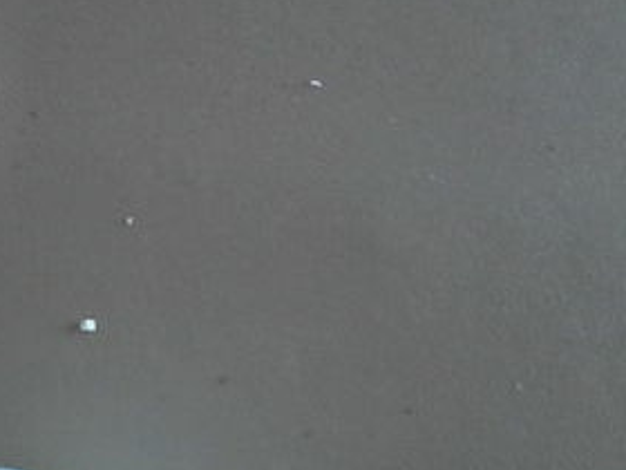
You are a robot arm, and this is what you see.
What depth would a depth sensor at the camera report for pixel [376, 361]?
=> 19.1 centimeters
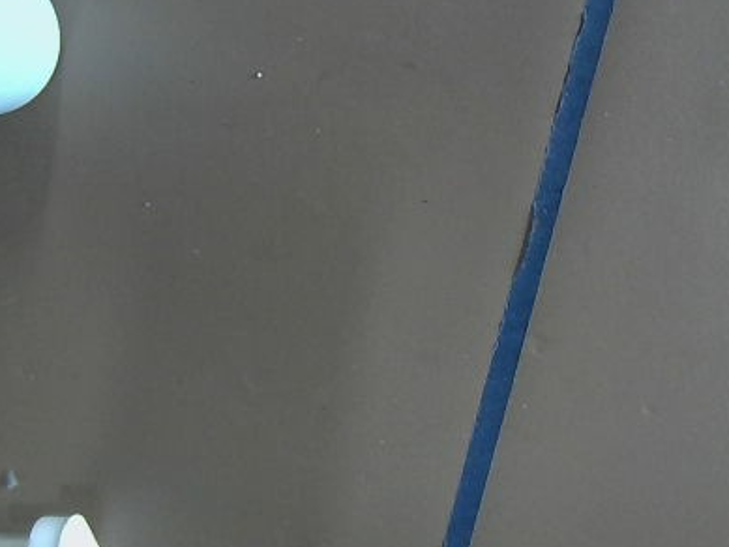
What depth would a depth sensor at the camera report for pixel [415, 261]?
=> 32.6 centimeters
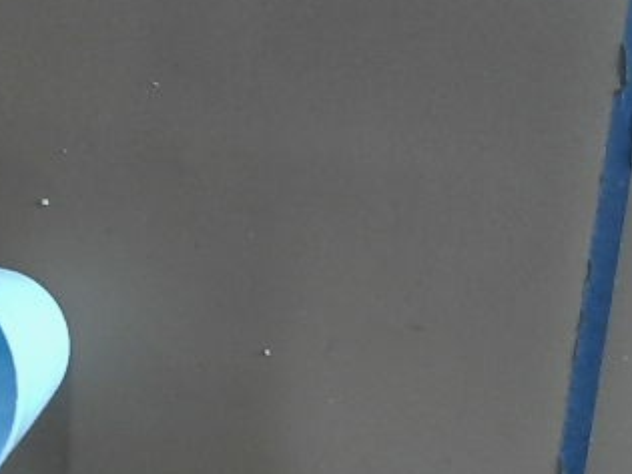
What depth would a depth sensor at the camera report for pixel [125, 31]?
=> 34.0 centimeters
